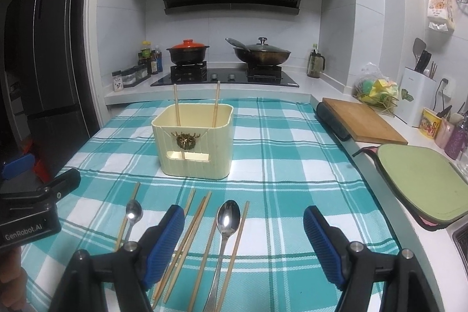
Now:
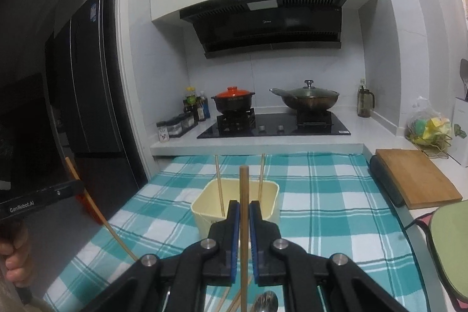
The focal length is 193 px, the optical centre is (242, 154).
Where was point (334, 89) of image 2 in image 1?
[286, 49]
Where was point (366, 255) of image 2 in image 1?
[318, 175]
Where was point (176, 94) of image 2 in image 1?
[132, 47]
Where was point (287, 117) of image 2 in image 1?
[238, 72]
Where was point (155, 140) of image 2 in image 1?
[110, 90]
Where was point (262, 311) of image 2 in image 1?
[226, 217]
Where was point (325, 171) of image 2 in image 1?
[274, 113]
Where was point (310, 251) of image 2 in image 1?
[264, 169]
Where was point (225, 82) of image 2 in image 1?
[181, 37]
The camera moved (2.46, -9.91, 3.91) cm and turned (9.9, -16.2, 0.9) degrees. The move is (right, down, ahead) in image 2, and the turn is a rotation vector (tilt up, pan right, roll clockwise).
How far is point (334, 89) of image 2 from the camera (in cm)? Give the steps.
Same point in image 1: (286, 49)
Lens distortion: too large to triangulate
Depth ≈ 112.8 cm
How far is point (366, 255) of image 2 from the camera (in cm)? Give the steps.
Same point in image 1: (318, 175)
Lens distortion: too large to triangulate
Depth ≈ 30.4 cm
